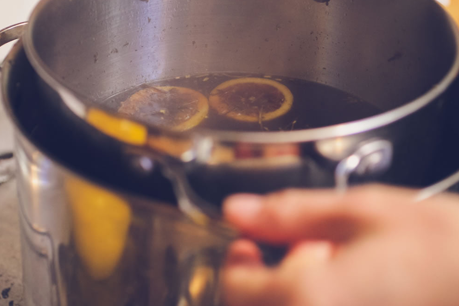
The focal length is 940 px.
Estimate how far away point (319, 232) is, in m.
0.46
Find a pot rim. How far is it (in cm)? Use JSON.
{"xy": [246, 136], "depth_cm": 47.3}
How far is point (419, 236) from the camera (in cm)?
44.5
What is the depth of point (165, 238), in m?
0.48
